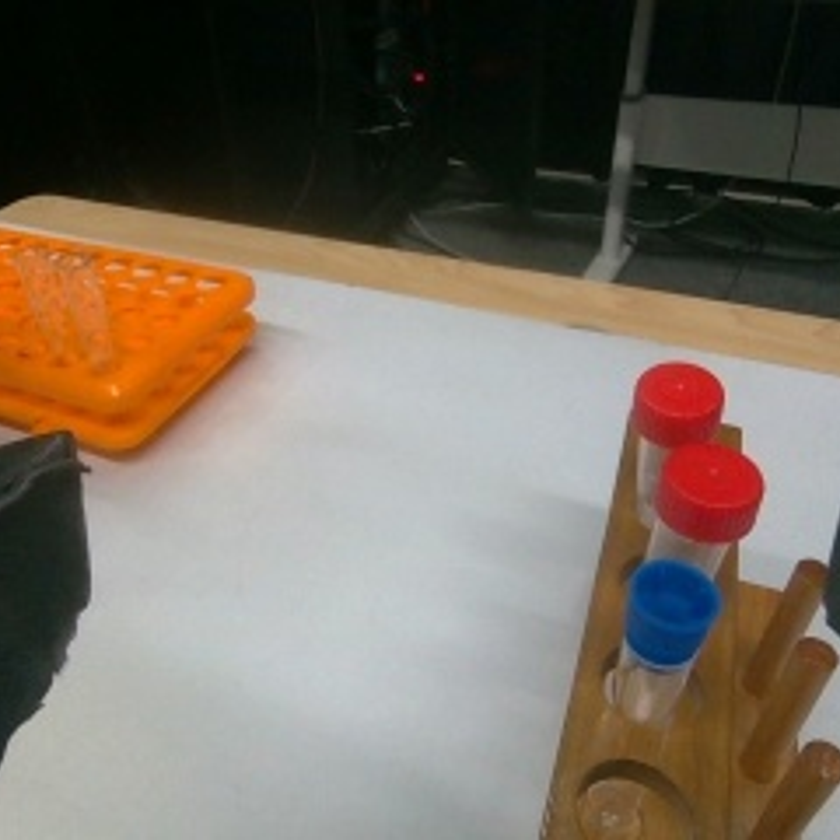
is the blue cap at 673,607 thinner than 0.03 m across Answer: Yes.
